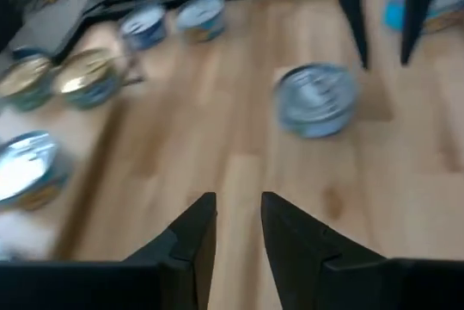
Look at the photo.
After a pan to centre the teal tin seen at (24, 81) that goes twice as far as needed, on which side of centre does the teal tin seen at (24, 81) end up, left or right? Right.
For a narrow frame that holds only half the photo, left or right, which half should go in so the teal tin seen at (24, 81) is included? Left.
